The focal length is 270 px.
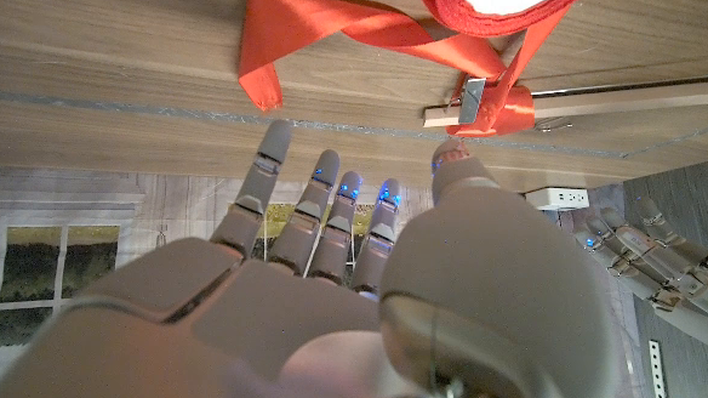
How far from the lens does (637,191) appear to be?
155.3 centimetres

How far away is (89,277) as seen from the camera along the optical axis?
0.474 m

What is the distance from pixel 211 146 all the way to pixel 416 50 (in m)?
0.333

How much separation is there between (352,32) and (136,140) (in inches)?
14.15

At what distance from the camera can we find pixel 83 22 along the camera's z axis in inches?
8.11

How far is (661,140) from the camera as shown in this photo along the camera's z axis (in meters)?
0.457

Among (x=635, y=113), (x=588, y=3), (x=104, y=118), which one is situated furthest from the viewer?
(x=635, y=113)

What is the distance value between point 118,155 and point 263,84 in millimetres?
340

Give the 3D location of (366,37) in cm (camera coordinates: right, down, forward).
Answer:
(1.0, -11.8, 22.1)

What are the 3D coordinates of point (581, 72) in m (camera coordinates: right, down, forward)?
(0.231, -0.118, 0.287)

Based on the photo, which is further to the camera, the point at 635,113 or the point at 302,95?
the point at 635,113

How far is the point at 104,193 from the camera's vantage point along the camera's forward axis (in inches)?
19.96

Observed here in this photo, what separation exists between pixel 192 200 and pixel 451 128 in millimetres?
503

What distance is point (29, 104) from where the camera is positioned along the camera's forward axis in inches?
11.79

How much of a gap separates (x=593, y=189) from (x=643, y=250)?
657 millimetres

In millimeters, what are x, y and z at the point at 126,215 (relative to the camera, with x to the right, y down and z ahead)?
(-440, 30, 509)

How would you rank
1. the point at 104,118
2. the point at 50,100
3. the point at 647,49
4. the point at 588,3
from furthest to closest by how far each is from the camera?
the point at 104,118 → the point at 50,100 → the point at 647,49 → the point at 588,3

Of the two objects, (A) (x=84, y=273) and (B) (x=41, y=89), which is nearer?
(B) (x=41, y=89)

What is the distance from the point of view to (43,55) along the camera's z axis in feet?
0.768

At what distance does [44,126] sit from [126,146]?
84mm

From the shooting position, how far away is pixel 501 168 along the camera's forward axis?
0.569m

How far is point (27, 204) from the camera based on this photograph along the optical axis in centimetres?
47.1

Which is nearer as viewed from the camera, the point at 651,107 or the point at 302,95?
the point at 302,95
